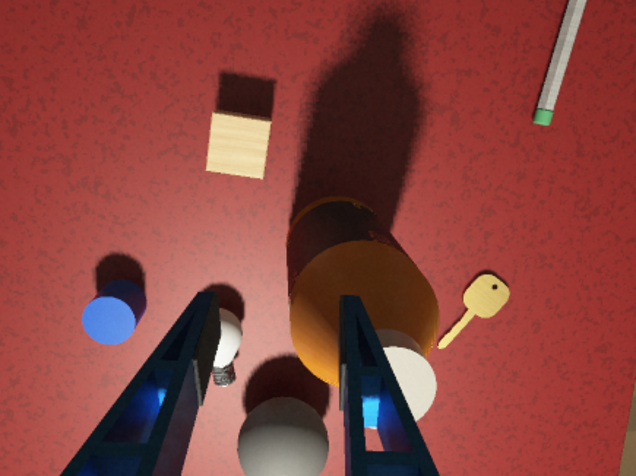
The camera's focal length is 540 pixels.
Do you think the key at (478,302) or the bottle at (369,270) is closer to the camera?
The bottle
How far back from the lens is the pencil at (563,50)? (in centimeters)
Roughly 30cm
Estimate depth: the bulb at (227,349). (in centimeters)
Roughly 31cm
Tell me the distance from the viewpoint to the spot at (606,307). (in centimeters)
Roughly 35cm
Tell me the distance between the camera and the block at (239,143). (in centimeters)
Roughly 28cm
